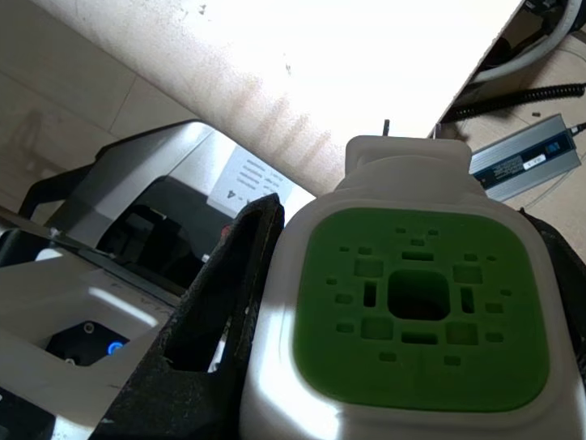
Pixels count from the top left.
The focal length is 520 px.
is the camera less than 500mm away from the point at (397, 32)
yes
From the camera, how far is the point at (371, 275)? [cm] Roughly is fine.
8cm
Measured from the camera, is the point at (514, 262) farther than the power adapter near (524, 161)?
no
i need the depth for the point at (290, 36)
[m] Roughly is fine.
0.23m
